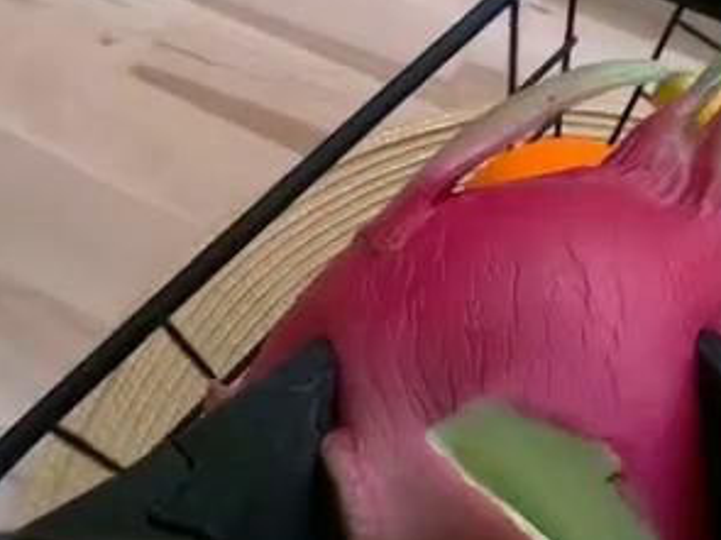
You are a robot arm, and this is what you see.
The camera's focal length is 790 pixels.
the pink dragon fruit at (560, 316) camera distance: 8.9 cm
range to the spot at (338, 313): 9.9 cm
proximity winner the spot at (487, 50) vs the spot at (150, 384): the spot at (150, 384)
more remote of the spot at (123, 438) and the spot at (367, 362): the spot at (123, 438)
